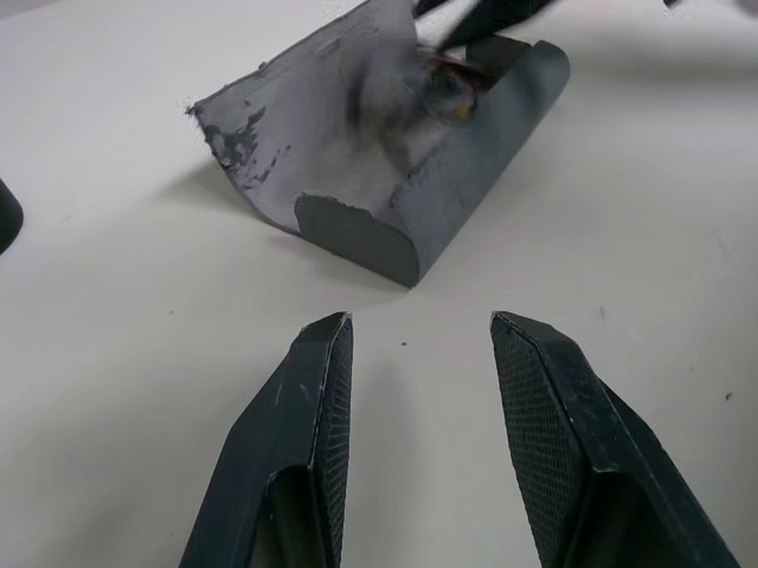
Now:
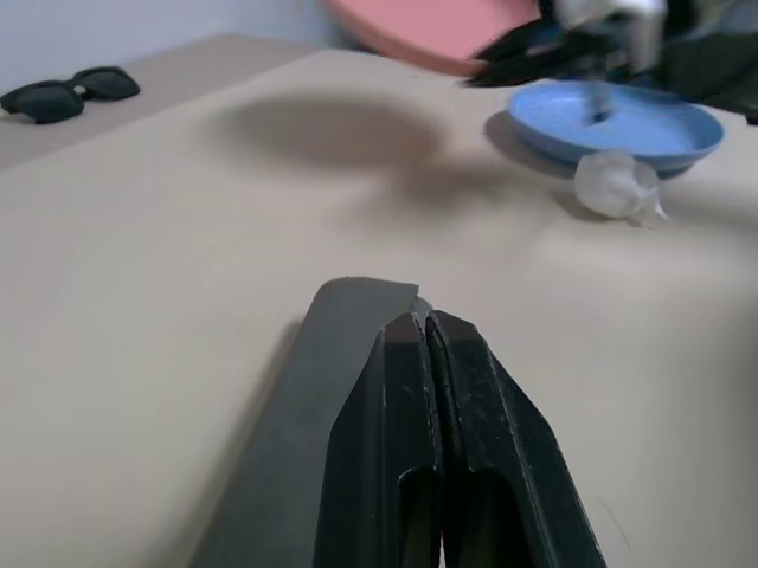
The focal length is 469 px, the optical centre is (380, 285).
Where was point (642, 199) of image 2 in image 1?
out of view
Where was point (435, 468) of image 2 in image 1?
on the gripper
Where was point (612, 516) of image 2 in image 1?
[720, 238]
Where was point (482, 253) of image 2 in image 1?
[640, 39]
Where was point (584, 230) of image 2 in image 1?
out of view
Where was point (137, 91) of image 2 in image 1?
out of view
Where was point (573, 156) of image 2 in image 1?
out of view
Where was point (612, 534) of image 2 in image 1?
[716, 248]
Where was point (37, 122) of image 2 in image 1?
out of view
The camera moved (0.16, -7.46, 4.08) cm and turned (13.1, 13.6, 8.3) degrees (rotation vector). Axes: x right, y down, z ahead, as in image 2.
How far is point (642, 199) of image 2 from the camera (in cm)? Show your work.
In image 1: out of view, so can't triangulate
Depth ≈ 31.9 cm
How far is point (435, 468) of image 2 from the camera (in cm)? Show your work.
In image 1: it moves with the camera, so can't triangulate
Depth ≈ 5.7 cm
